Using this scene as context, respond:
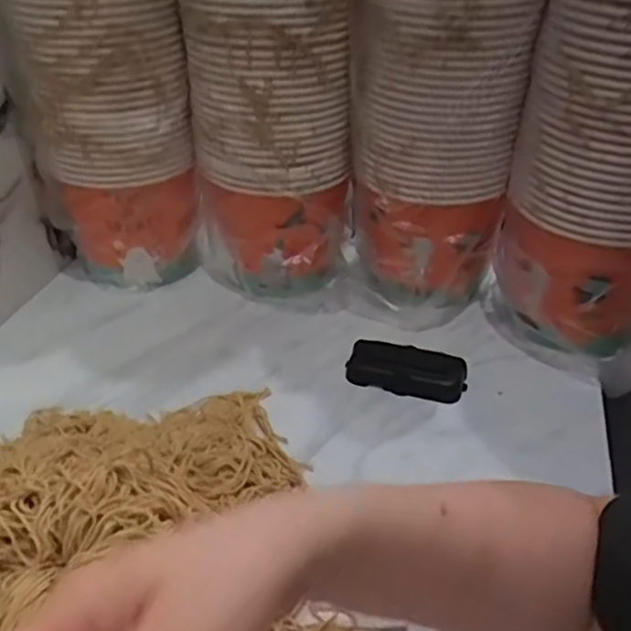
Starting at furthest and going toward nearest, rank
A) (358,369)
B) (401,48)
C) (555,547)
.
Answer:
(358,369)
(401,48)
(555,547)

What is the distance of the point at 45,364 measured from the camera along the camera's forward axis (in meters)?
0.625

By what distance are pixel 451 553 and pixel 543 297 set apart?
37.0cm

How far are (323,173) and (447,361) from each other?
0.215 meters

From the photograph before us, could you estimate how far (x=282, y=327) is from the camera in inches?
26.38

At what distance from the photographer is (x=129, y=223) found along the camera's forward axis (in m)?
0.685

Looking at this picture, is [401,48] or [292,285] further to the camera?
[292,285]

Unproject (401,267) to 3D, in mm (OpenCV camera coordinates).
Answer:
(85, -48, 652)

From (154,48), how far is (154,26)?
1.9 cm

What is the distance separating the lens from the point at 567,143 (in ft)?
1.786

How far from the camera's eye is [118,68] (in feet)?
1.950

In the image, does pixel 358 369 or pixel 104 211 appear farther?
pixel 104 211

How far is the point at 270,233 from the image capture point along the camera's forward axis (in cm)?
66.8

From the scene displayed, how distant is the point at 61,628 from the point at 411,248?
0.481 meters

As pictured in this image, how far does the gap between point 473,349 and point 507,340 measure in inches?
1.45

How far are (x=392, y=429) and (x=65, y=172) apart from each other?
15.98 inches

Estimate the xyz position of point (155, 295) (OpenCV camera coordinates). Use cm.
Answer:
(-17.7, -2.2, 72.5)

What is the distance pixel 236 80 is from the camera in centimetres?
57.9

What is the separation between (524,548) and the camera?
13.09 inches

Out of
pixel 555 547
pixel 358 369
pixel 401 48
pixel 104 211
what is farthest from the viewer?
pixel 104 211

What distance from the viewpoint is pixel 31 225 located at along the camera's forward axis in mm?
727

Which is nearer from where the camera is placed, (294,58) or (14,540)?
(14,540)

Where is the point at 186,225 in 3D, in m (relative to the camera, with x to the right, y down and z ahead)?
(-0.144, -0.100, 0.731)
